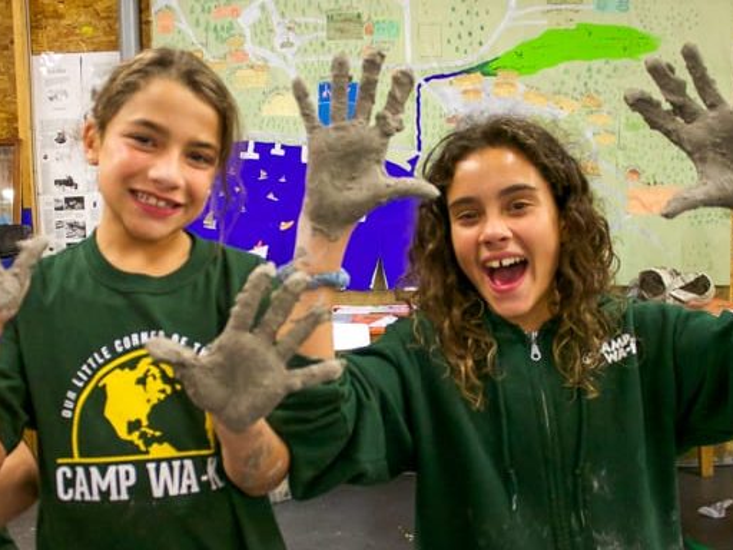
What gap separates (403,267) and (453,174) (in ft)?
7.69

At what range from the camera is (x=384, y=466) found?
1.19 meters

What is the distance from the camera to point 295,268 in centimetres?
104

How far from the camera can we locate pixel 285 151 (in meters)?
3.56

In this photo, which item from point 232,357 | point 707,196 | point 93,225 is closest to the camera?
point 232,357

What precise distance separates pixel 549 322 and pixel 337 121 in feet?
1.95

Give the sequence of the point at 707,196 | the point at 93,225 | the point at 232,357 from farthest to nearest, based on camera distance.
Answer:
the point at 93,225
the point at 707,196
the point at 232,357

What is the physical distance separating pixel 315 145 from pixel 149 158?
280 millimetres

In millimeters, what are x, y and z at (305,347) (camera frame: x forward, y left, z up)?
(1080, 98, -116)

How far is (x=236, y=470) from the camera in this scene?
1.03m

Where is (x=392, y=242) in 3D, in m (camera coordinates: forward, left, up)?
(3.64, -0.14, 0.17)

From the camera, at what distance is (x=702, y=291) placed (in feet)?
11.4

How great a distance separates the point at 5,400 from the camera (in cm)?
102

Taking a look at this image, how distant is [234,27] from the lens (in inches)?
138

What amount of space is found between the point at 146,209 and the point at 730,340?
103 centimetres

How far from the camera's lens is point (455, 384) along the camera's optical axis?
1251 millimetres

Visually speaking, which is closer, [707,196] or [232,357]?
[232,357]

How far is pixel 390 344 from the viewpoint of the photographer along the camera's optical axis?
4.27ft

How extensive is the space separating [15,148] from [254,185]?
4.42ft

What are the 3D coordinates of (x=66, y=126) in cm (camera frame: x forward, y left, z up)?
(365, 166, 82)

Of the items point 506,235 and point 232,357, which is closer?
point 232,357

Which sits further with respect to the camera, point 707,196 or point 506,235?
point 506,235

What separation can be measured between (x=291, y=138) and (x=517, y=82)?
1.22 meters
